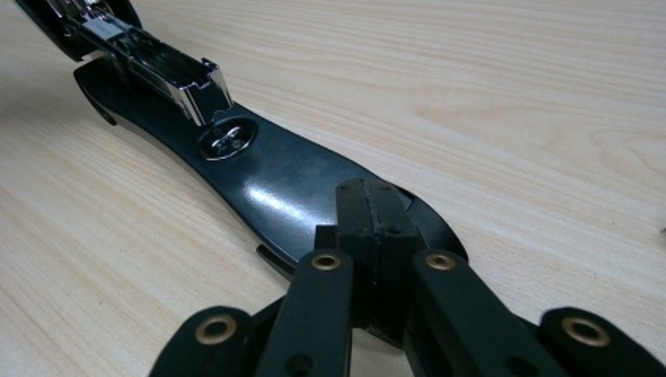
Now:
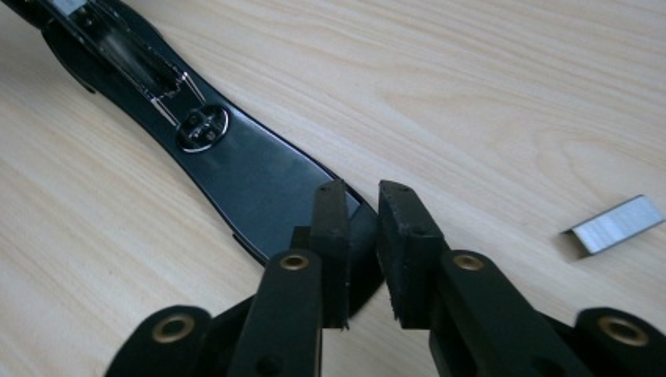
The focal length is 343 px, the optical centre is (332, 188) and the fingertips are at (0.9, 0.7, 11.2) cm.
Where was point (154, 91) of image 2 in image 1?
[182, 82]
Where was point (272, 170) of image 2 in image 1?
[305, 172]
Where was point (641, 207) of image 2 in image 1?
out of view
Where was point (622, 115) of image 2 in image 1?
out of view
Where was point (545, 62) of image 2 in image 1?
[580, 75]
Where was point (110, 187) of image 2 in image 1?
[117, 209]
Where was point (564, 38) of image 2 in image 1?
[593, 56]
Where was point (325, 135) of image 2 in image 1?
[360, 149]
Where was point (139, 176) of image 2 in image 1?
[150, 197]
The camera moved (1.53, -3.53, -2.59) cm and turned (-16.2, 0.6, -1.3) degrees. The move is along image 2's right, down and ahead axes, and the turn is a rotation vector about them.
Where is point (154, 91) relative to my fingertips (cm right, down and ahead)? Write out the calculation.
In image 1: (182, 82)
Lens distortion: small
With the camera's turn undone = (182, 82) rotated by (16.2, -0.6, 1.3) degrees = (159, -43)
Disparity in y = -43 - 91 = -134 px
Pixels from centre = -43 - 188 = -231 px
Depth = (focal length × move down - pixels from centre × move ahead) / disparity = (343 × (-3.53) - (-231) × (-2.59)) / (-134) = (-1210.79 - 598.29) / (-134) = -1809.08 / (-134) = 13.5 cm
Right of the camera = (x - centre x) × depth / focal length = (154 - 332) × 13.5 / 343 = -7.0 cm
Down from the camera = (y - centre y) × depth / focal length = (91 - 188) × 13.5 / 343 = -3.8 cm
Offset = (right, down, depth) - fingertips = (-7.0, -3.8, 13.5) - (0.9, 0.7, 11.2) = (-7.9, -4.5, 2.3) cm
Between the fingers? no
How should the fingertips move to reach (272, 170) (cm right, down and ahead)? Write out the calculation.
In image 1: (305, 172)
Lens distortion: small
With the camera's turn undone = (305, 172) rotated by (16.2, -0.6, 1.3) degrees = (301, 70)
Disparity in y = 70 - 170 = -100 px
Pixels from centre = 70 - 188 = -118 px
Depth = (focal length × move down - pixels from centre × move ahead) / disparity = (343 × (-3.53) - (-118) × (-2.59)) / (-100) = (-1210.79 - 305.62) / (-100) = -1516.41 / (-100) = 15.2 cm
Right of the camera = (x - centre x) × depth / focal length = (272 - 332) × 15.2 / 343 = -2.7 cm
Down from the camera = (y - centre y) × depth / focal length = (170 - 188) × 15.2 / 343 = -0.8 cm
Offset = (right, down, depth) - fingertips = (-2.7, -0.8, 15.2) - (0.9, 0.7, 11.2) = (-3.6, -1.5, 4.0) cm
Between the fingers? no
